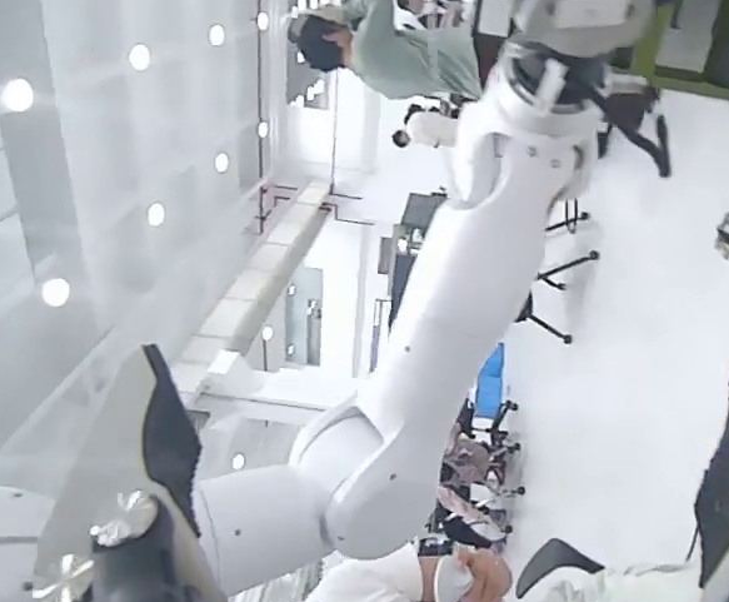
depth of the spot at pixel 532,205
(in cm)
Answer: 42.5
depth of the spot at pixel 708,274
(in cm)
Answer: 172.5
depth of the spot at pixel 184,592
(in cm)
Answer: 7.5
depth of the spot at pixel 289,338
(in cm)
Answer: 645.8
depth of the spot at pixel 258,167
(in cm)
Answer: 672.9
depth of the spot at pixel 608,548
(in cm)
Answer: 218.3
